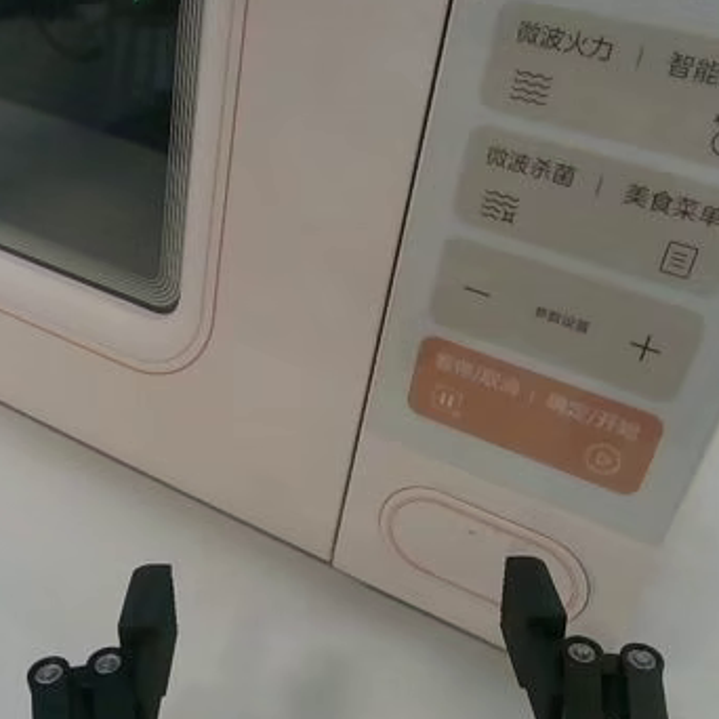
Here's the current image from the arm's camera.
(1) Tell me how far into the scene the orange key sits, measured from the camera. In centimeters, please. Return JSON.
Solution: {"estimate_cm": 19.7}
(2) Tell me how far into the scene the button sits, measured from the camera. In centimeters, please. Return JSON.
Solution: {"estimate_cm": 22.0}
